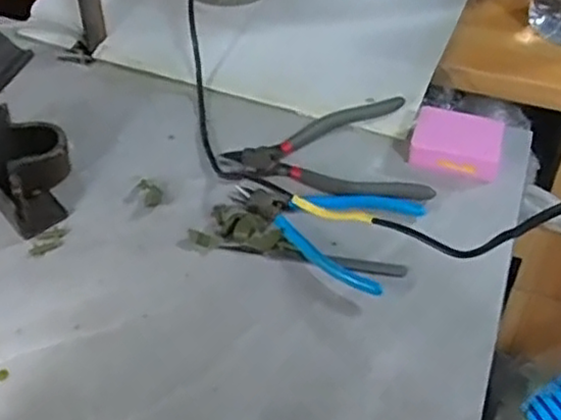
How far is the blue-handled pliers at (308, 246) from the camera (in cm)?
52.8
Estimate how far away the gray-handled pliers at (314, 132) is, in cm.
60.2
